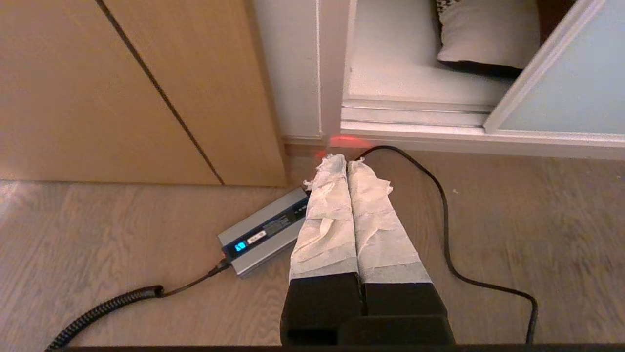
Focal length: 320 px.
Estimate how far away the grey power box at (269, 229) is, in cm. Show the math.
Real size ≈ 10.3 cm
Edges: (258, 210), (281, 249)
Apparent size = √((281 - 258)² + (249 - 210)²) = 45 px
Distance from the camera = focal length · real size / apparent size = 320 · 10.3 / 45 = 73.2 cm
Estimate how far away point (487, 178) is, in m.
0.800
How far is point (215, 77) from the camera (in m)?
0.453
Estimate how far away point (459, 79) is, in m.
0.835
